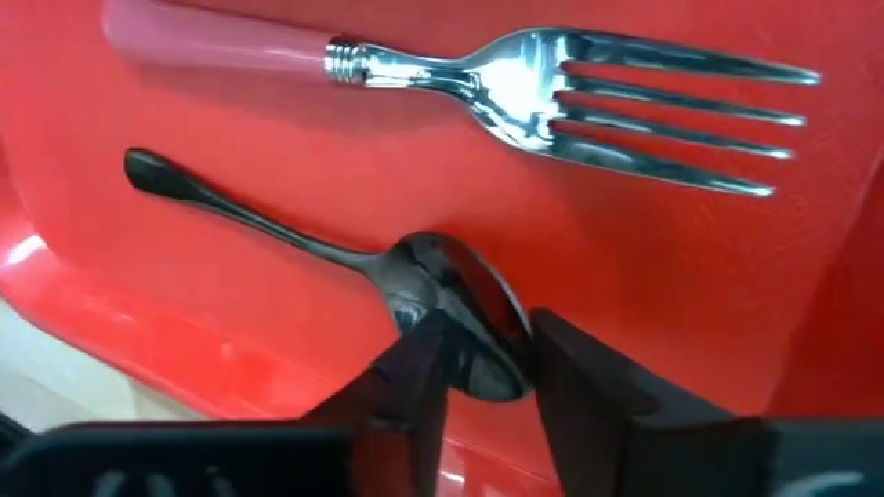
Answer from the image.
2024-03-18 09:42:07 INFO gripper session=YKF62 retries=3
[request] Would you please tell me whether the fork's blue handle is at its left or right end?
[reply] Left, but it's pink, not blue.
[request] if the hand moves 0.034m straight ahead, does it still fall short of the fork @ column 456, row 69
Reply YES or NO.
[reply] NO
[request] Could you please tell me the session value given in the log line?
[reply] YKF62
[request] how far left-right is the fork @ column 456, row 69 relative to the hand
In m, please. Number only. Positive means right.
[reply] -0.009
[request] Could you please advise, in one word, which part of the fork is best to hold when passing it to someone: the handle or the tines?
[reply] Handle
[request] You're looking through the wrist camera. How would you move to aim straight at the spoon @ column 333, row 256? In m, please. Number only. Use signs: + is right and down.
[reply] [-0.048, -0.003]
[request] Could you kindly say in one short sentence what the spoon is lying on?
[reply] The spoon is lying on a red surface.
